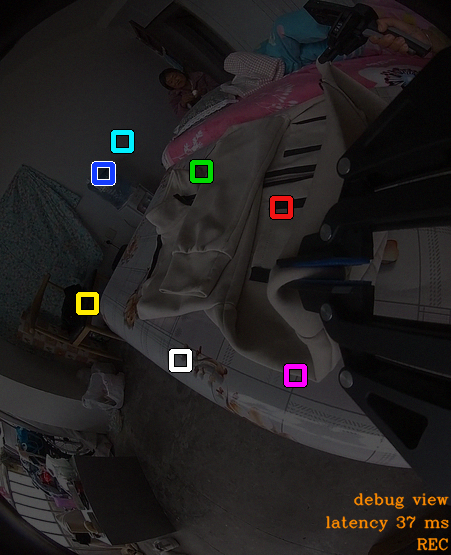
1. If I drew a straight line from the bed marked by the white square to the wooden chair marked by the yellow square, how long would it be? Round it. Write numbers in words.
Thirty-nine inches
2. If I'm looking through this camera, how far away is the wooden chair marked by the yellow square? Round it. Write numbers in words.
Thirty-eight inches
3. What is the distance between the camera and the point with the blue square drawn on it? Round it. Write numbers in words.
Fifty-three inches
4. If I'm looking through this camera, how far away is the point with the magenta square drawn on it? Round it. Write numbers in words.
Seven inches
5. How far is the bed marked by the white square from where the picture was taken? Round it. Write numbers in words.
Eleven inches
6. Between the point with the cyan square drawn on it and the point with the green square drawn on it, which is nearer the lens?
The point with the green square drawn on it
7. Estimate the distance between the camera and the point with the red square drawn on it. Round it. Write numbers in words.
Eleven inches
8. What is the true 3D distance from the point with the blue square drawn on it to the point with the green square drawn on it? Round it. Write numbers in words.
Fifty-six inches
